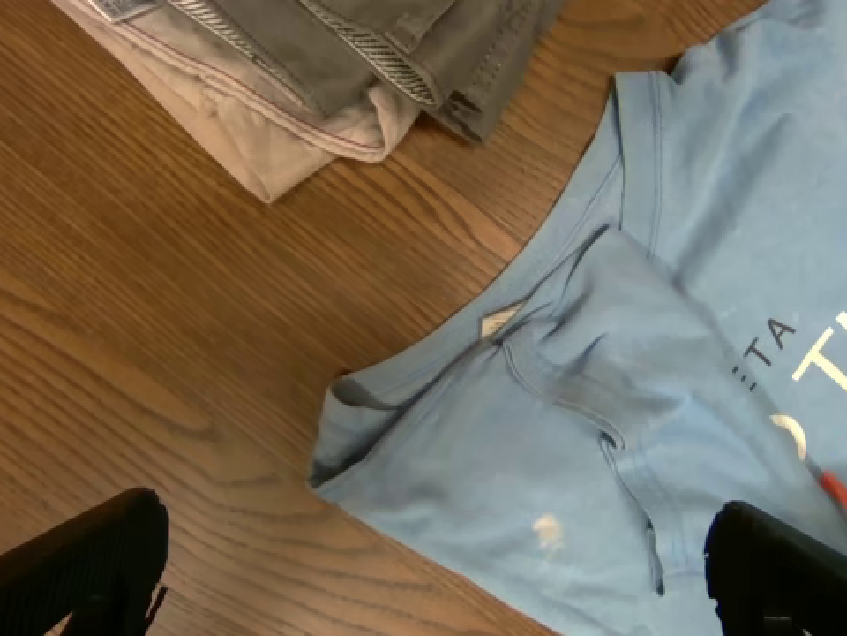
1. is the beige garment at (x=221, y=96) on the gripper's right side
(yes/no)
No.
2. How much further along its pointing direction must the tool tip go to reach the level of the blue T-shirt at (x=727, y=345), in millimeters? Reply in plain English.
Something like 174 millimeters.
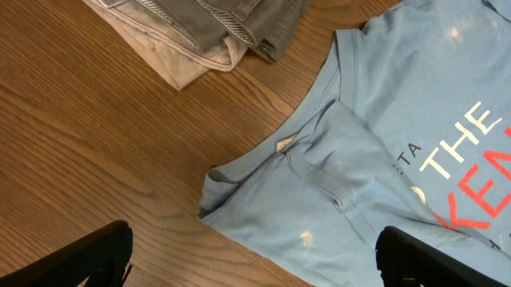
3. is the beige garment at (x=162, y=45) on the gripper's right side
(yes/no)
No.
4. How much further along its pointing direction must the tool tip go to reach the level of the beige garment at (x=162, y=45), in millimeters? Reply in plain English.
Something like 191 millimeters.
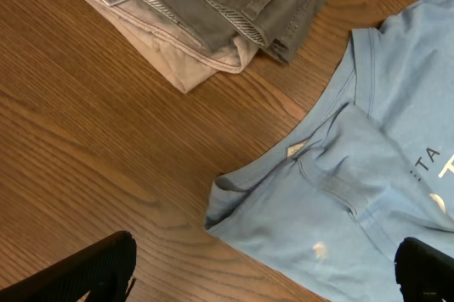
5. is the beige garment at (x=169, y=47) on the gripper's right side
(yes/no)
No.
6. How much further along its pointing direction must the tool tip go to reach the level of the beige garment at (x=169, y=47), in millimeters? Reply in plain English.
Something like 191 millimeters.
